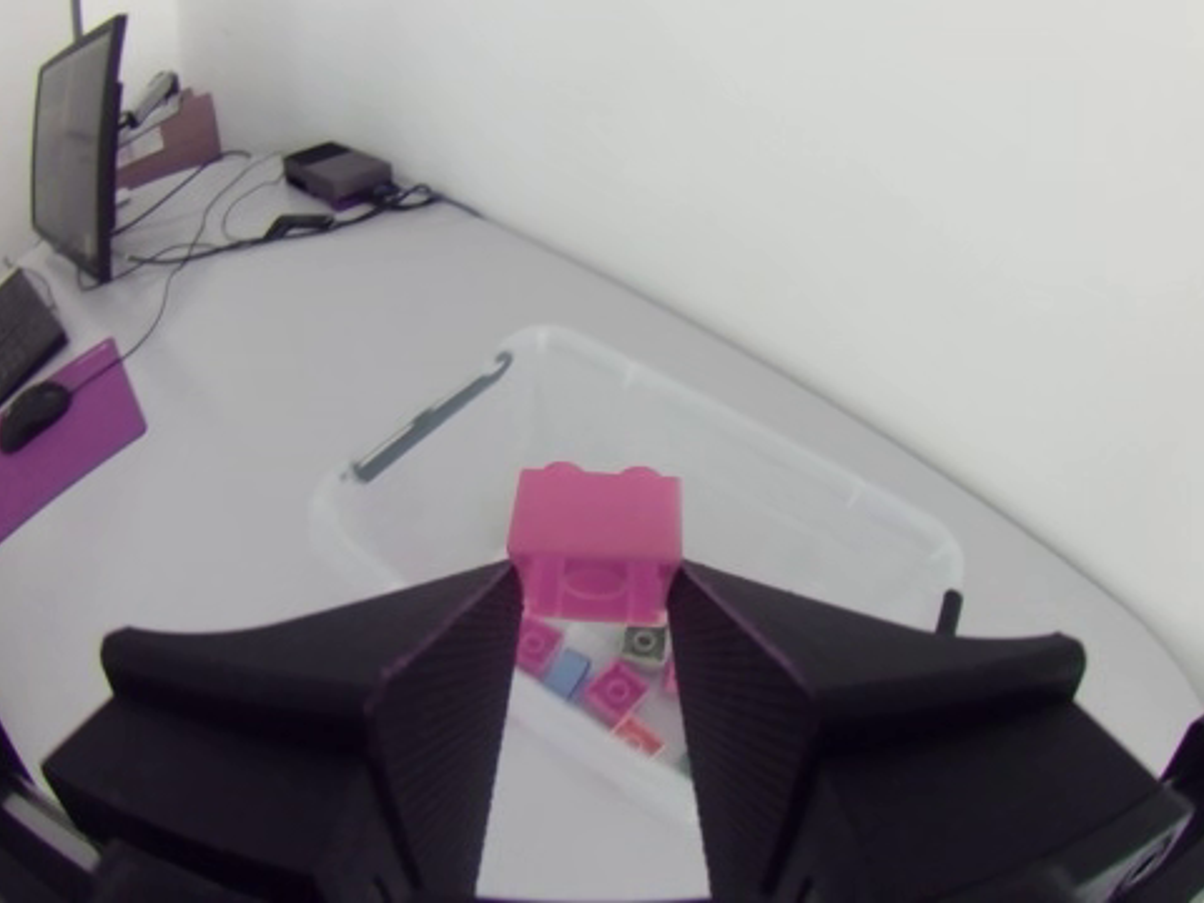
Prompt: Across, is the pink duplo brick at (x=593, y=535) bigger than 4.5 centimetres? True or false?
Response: false

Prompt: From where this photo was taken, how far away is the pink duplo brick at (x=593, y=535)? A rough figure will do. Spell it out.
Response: ten centimetres

